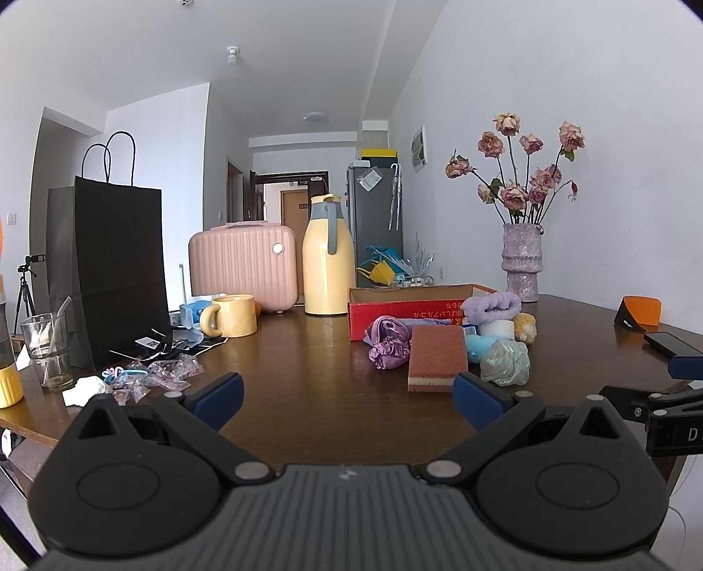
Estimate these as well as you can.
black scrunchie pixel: not in the image
depth reading for the surface at column 251, row 363 (mm): 489
nearest pick (the surface at column 472, row 105, the black paper bag): black paper bag
yellow mug position in the image: column 231, row 316
the purple satin scrunchie vs the surface at column 579, row 440 closest: surface at column 579, row 440
